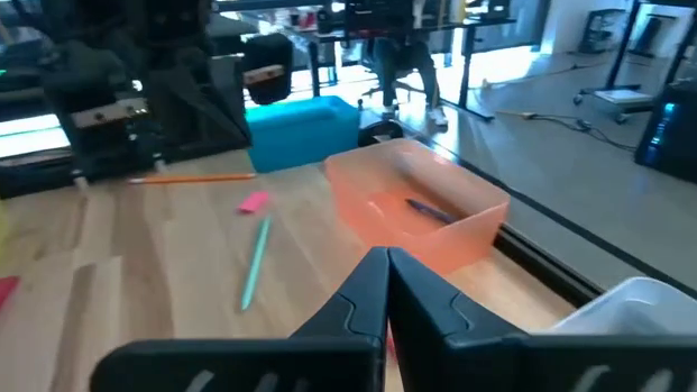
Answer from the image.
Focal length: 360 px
Measured from the camera, the pink eraser at pixel (x=254, y=201) is four hundred ninety-three millimetres away.
The camera is separated from the teal pen at pixel (x=254, y=263) by three hundred eighty-two millimetres.
Between the spot at pixel (x=199, y=82) and the spot at pixel (x=290, y=44), the lens is nearest to the spot at pixel (x=199, y=82).
The z-distance from the camera to the spot at pixel (x=645, y=142) is two thousand two hundred seventy-eight millimetres.
The spot at pixel (x=242, y=91) appears at a camera distance of three hundred six millimetres.
Seen from the camera, the spot at pixel (x=677, y=148) lies at a depth of two thousand one hundred eighteen millimetres.
From where the picture was taken, the spot at pixel (x=659, y=27) is about four thousand one hundred nineteen millimetres away.
The spot at pixel (x=594, y=217) has a depth from the camera of one thousand eight hundred fifty-three millimetres.
